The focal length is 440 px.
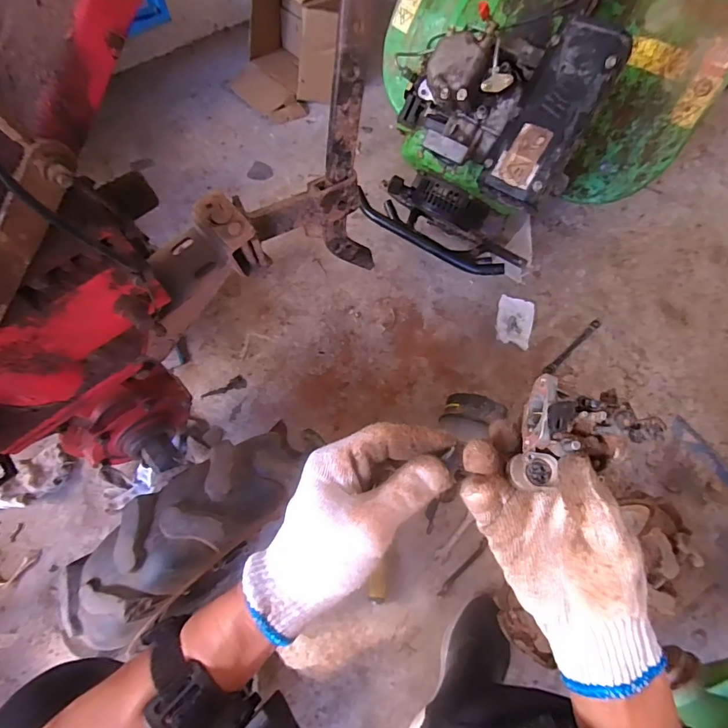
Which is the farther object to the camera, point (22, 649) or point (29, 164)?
point (22, 649)

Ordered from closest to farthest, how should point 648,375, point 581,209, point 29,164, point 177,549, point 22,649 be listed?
point 29,164
point 177,549
point 22,649
point 648,375
point 581,209

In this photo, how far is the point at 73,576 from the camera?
466 millimetres

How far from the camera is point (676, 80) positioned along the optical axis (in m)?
0.793

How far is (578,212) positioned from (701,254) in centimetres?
34.8

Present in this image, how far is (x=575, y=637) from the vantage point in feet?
0.935

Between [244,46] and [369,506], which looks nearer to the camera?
[369,506]

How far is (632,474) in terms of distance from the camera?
92.9cm

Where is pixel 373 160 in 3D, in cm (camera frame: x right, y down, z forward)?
(2.6, -55.6, 119.3)

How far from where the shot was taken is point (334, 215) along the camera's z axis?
2.068 ft

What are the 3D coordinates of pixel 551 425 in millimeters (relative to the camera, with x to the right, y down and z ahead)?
(117, 38, 273)

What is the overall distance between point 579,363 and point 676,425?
10.00 inches

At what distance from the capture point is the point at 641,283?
44.67 inches

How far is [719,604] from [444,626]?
532mm

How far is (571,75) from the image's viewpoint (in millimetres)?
601

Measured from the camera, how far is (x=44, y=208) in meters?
0.309

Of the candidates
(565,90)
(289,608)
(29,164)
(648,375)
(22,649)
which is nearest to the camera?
(289,608)

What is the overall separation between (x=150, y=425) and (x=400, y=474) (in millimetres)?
501

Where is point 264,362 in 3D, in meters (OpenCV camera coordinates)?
(-0.209, -0.003, 0.920)

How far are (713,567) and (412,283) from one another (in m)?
0.836

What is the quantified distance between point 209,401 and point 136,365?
0.361 m

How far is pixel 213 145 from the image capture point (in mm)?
1129

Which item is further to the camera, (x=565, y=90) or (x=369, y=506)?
(x=565, y=90)
